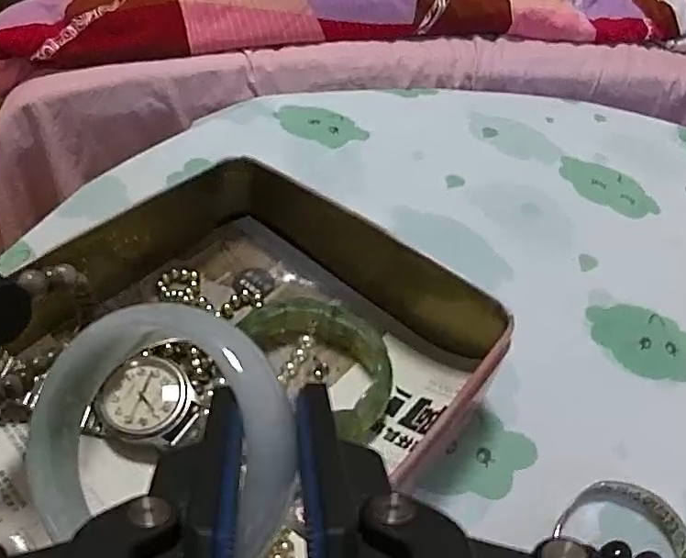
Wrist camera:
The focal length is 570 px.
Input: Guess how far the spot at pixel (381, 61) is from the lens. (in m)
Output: Approximately 0.809 m
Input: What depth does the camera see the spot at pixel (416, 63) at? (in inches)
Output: Approximately 32.3 in
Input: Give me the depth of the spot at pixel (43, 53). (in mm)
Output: Approximately 714 mm
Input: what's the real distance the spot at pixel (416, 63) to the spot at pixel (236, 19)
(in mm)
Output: Approximately 283 mm
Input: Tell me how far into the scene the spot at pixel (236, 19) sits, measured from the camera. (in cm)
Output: Approximately 76.1 cm
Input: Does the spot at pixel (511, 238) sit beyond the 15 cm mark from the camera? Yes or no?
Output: Yes
